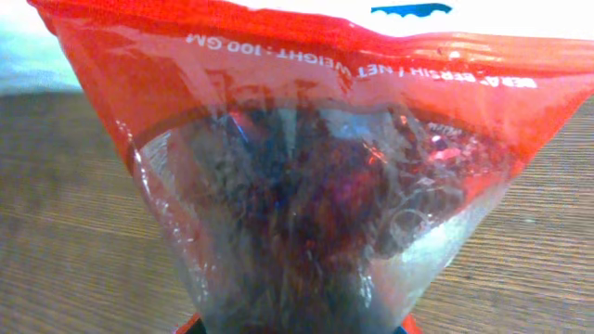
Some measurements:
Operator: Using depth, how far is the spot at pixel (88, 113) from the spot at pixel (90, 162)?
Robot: Approximately 7 cm.
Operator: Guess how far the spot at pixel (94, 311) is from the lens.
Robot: Approximately 24 cm.
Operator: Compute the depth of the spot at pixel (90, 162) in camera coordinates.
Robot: Approximately 30 cm.
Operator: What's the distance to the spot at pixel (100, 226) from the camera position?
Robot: Approximately 27 cm.
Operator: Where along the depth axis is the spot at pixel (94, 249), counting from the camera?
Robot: Approximately 26 cm.
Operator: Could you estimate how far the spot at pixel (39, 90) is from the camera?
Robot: Approximately 38 cm.
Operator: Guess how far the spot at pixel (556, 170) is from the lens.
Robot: Approximately 17 cm.
